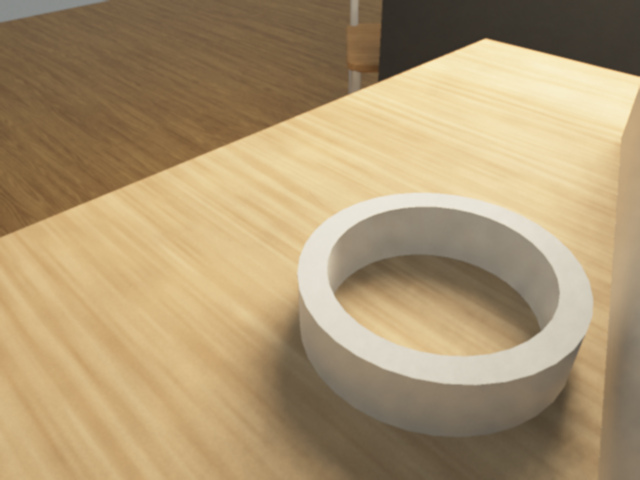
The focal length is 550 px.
The estimated depth of the point at <162, 463> from the camera is 15.6 centimeters.
Between the point at <446, 358> and the point at <3, 426>, the distance is 13.3 centimeters.
The point at <3, 426> is at a depth of 16.6 centimeters.
The range from the camera to the point at <491, 369> is 15.1 centimeters.
The image puts the point at <160, 159> at a depth of 216.6 centimeters.
From the point at <518, 16> to the point at <461, 387> it is 116.7 centimeters.
